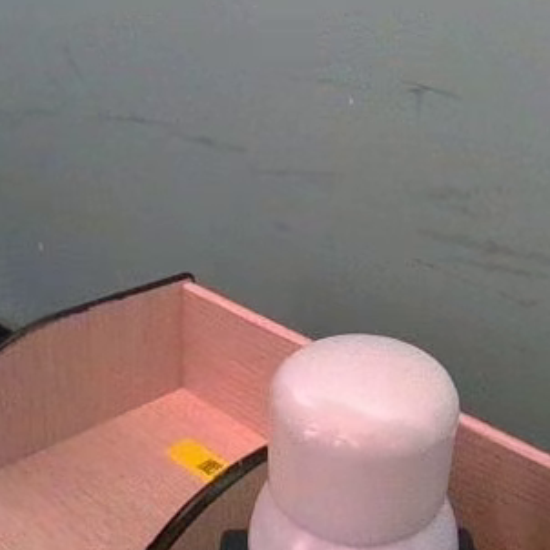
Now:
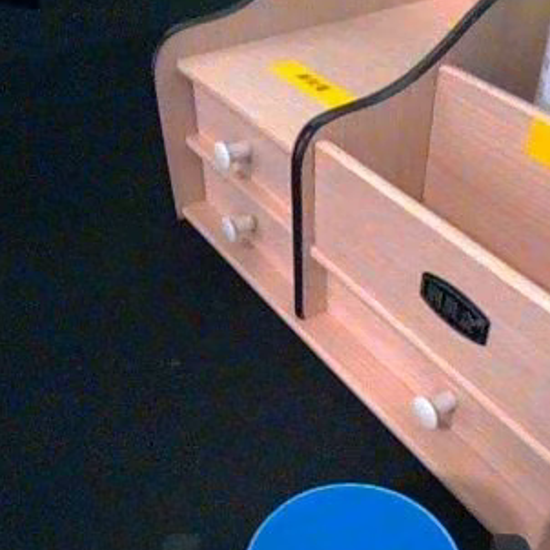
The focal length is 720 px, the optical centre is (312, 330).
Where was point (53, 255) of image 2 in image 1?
out of view
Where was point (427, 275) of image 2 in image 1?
out of view
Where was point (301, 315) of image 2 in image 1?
out of view
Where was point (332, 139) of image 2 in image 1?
out of view
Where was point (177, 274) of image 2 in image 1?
out of view
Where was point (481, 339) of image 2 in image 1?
out of view
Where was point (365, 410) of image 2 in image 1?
out of view
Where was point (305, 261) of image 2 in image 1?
out of view
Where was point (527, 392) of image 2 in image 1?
out of view
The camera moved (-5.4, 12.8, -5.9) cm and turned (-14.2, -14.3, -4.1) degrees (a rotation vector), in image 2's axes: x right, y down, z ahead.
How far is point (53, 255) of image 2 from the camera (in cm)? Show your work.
In image 1: out of view, so can't triangulate
Depth by eye ≈ 35.8 cm
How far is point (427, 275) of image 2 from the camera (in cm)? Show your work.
In image 1: out of view, so can't triangulate
Depth by eye ≈ 22.7 cm
